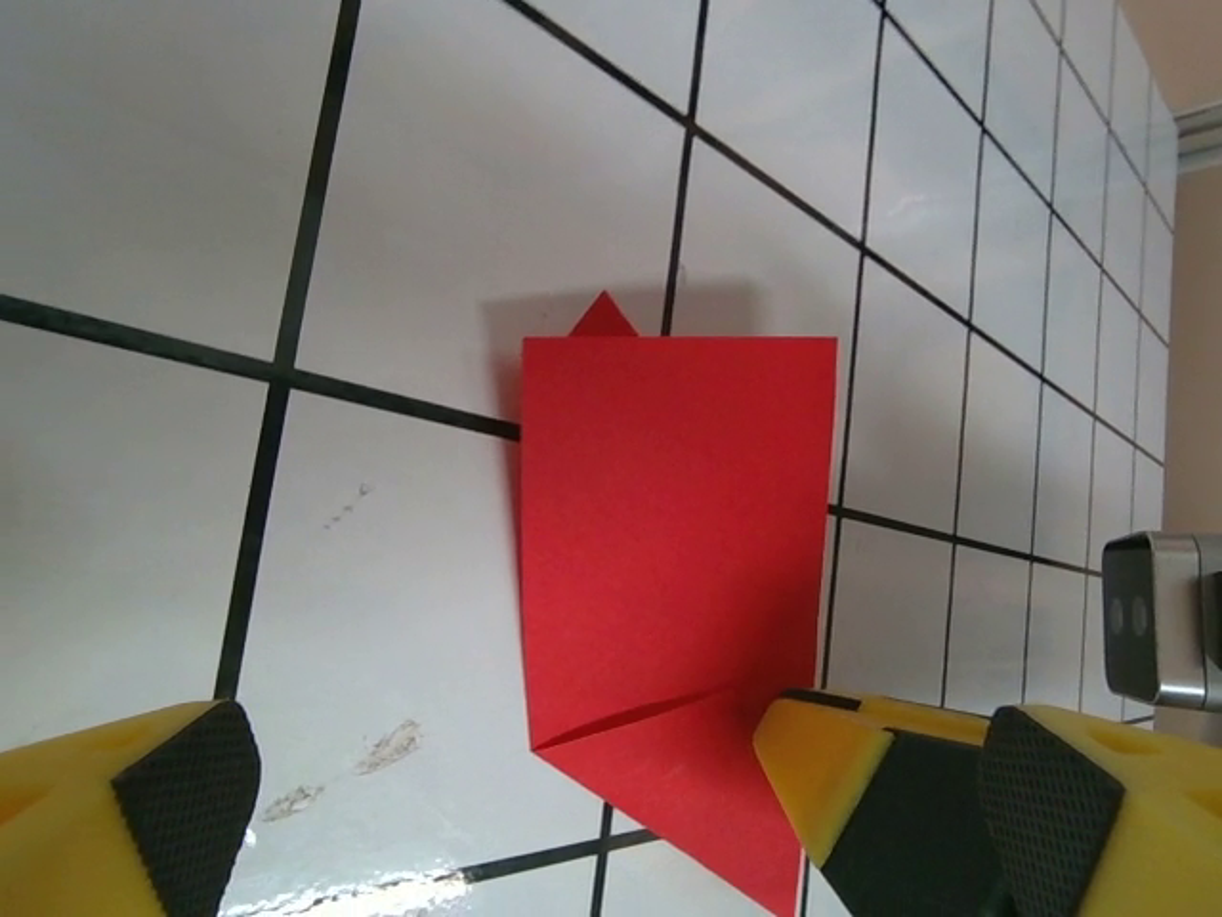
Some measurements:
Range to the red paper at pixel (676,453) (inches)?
7
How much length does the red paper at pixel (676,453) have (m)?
0.13
